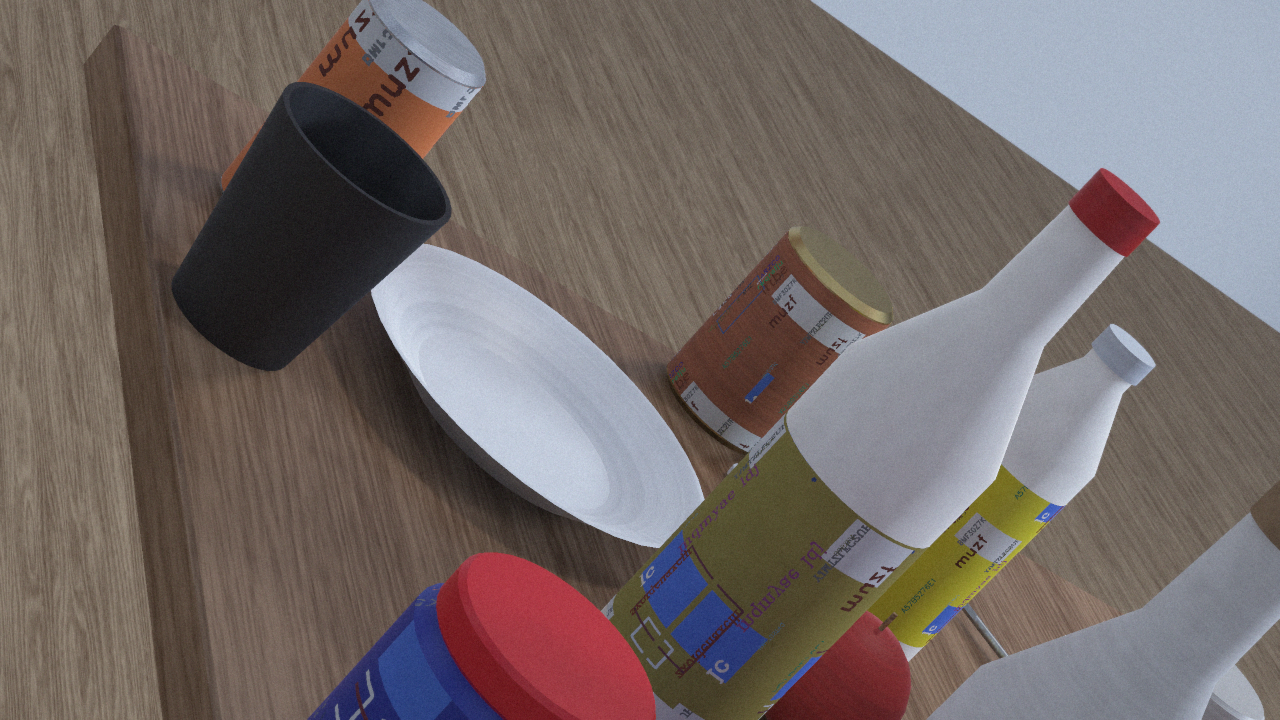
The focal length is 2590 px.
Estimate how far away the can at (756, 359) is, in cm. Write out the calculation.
True size ≈ 12.5 cm
Edges: (695, 421), (857, 259)
Size in pixels = √((857 - 695)² + (421 - 259)²) = 229 px
Distance = focal length × true size / size in pixels = 2590 × 12.5 / 229 = 141.4 cm
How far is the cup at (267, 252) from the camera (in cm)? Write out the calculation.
True size ≈ 12.1 cm
Edges: (194, 327), (391, 129)
Size in pixels = √((391 - 194)² + (327 - 129)²) = 279 px
Distance = focal length × true size / size in pixels = 2590 × 12.1 / 279 = 112.3 cm
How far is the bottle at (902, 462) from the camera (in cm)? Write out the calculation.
True size ≈ 7.4 cm
Edges: (817, 379), (957, 516)
Size in pixels = √((957 - 817)² + (516 - 379)²) = 196 px
Distance = focal length × true size / size in pixels = 2590 × 7.4 / 196 = 97.8 cm
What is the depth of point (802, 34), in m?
5.843
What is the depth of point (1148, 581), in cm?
440.1
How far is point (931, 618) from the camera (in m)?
1.300
